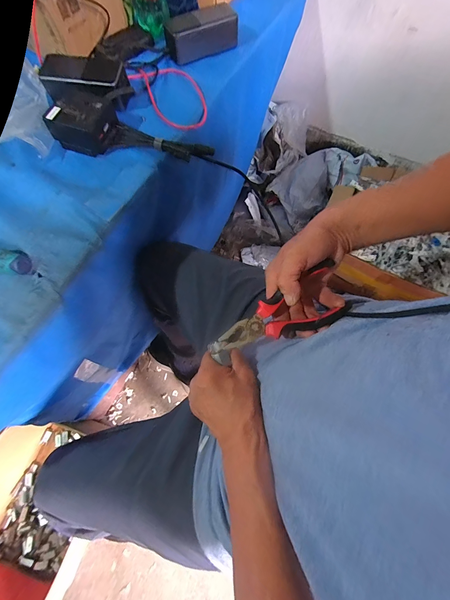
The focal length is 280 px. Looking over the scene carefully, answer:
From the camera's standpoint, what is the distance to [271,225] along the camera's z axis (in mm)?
994

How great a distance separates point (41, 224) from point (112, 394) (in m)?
0.676

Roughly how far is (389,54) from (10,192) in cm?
91.9

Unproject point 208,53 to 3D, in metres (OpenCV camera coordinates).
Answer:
(-0.031, -0.462, 0.530)

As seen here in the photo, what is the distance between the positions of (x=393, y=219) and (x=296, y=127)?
69.8 centimetres

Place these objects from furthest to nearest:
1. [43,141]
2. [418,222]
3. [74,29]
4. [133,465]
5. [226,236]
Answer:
[226,236]
[74,29]
[43,141]
[133,465]
[418,222]

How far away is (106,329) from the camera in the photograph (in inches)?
22.33

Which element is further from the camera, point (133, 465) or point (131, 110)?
point (131, 110)

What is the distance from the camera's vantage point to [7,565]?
0.713 m

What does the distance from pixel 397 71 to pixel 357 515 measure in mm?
988

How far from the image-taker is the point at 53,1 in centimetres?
44.0

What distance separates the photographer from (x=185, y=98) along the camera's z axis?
492 mm

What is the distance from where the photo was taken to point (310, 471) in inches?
9.10

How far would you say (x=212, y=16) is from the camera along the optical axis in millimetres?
498

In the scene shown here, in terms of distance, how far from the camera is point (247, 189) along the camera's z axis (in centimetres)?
92.3

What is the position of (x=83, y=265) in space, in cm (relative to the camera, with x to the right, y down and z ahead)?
(-19.5, -4.7, 38.8)

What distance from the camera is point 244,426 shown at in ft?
0.976

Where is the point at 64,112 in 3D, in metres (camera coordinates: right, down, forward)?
(-0.236, -0.276, 0.417)

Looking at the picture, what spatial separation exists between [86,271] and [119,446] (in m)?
0.255

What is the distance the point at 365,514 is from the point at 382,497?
0.056 ft

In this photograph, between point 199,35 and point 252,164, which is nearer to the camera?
point 199,35

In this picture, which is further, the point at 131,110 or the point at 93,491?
the point at 131,110

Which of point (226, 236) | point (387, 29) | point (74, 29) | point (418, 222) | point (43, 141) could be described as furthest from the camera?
point (226, 236)
